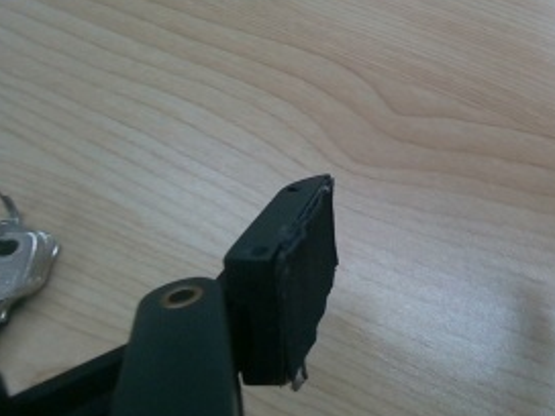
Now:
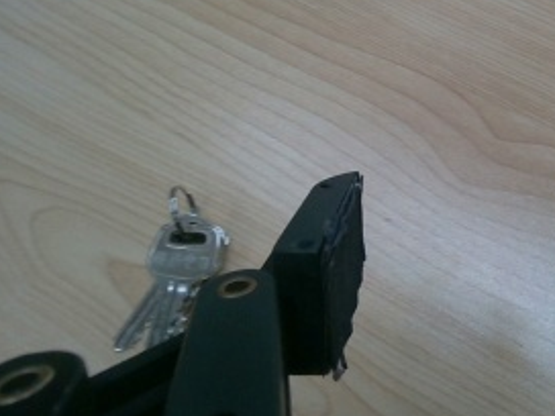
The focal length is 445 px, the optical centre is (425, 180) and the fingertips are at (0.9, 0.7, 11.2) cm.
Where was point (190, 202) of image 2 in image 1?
[7, 205]
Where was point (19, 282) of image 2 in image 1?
out of view
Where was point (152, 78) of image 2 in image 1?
out of view
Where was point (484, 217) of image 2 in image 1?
[381, 199]
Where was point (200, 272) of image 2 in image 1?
[6, 288]
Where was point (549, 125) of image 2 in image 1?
[454, 97]
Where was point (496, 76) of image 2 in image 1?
[394, 51]
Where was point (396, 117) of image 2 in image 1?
[280, 97]
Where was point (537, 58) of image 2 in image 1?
[439, 31]
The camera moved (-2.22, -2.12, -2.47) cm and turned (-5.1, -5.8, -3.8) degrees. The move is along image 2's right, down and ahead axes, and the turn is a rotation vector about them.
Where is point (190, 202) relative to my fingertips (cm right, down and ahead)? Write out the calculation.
In image 1: (7, 205)
Lens distortion: small
Corrected for the turn = (7, 205) rotated by (5.1, 5.8, 3.8) degrees = (85, 141)
Disparity in x = 85 - 190 = -105 px
Pixels from centre = 85 - 425 = -340 px
Depth = (focal length · move right - pixels from centre · move ahead) / disparity = (445 · (-2.22) - (-340) · (-2.47)) / (-105) = (-987.9 - 839.8) / (-105) = -1827.7 / (-105) = 17.4 cm
Right of the camera = (x - centre x) · depth / focal length = (190 - 425) · 17.4 / 445 = -9.2 cm
Down from the camera = (y - centre y) · depth / focal length = (202 - 180) · 17.4 / 445 = 0.9 cm
Offset = (right, down, depth) - fingertips = (-9.2, 0.9, 17.4) - (0.9, 0.7, 11.2) = (-10.1, 0.2, 6.2) cm
Between the fingers? no
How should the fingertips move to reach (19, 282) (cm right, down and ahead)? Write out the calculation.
In image 1: out of view, so can't triangulate
Depth ≈ 16.6 cm
Right of the camera ≈ -15.3 cm
Down from the camera ≈ 3.8 cm
Offset = (right, down, depth) - fingertips = (-15.3, 3.8, 16.6) - (0.9, 0.7, 11.2) = (-16.2, 3.1, 5.4) cm
Between the fingers? no
